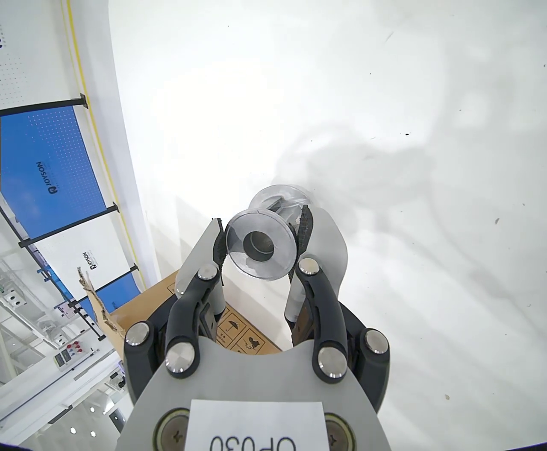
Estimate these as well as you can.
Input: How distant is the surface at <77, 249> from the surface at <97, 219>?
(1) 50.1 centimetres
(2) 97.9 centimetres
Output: 1
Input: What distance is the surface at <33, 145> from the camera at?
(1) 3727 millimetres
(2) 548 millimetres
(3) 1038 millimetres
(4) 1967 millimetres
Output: 4
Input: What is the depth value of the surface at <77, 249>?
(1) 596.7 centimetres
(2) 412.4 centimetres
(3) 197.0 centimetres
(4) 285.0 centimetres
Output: 4
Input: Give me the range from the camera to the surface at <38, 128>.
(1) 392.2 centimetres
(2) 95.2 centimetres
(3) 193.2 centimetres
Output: 3
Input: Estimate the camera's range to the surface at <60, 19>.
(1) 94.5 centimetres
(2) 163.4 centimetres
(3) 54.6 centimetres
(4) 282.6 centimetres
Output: 2
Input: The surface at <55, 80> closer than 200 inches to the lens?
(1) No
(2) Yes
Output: 2
